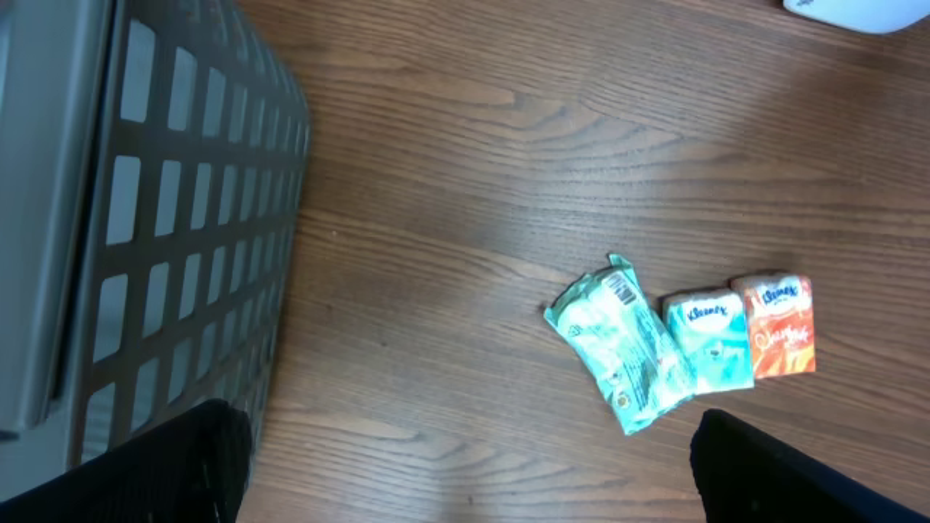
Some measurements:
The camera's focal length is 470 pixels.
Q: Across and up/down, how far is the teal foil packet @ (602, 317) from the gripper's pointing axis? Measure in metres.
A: It's 0.102 metres right and 0.122 metres down in the gripper's frame.
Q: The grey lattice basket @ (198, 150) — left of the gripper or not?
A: Yes.
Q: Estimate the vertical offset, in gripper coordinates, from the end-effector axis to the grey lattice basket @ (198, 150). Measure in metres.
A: It's 0.034 metres up.
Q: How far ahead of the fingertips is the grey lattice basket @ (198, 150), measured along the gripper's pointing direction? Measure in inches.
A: 4.0 inches in the pointing direction.
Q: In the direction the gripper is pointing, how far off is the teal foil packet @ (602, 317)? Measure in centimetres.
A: Approx. 23.3 centimetres.
